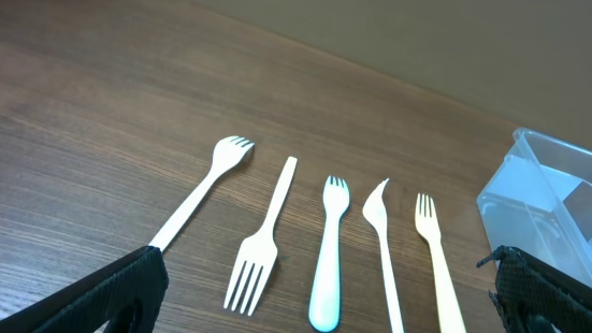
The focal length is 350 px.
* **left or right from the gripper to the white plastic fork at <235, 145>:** left
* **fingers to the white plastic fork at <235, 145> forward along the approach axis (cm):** 23.0
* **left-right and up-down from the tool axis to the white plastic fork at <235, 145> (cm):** 9.4 to the left, 8.1 down
